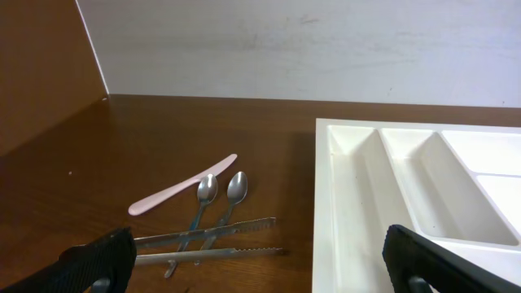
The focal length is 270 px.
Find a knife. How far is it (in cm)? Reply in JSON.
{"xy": [142, 206], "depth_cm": 34.5}
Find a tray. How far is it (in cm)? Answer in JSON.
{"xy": [426, 177], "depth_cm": 37.5}
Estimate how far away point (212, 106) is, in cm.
60.5
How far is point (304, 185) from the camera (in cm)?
36.9
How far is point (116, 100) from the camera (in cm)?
66.2
